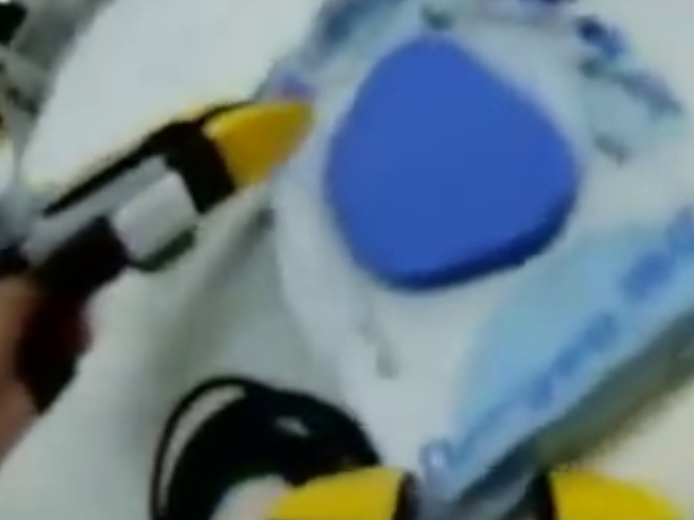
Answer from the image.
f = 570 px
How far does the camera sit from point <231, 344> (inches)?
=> Roughly 8.6 in
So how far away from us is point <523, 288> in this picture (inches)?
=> Roughly 5.2 in
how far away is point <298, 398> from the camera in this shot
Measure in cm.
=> Roughly 17.0 cm
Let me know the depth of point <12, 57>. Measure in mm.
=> Roughly 2416 mm
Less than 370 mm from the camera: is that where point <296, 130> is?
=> Yes
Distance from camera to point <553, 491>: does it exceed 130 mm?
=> No
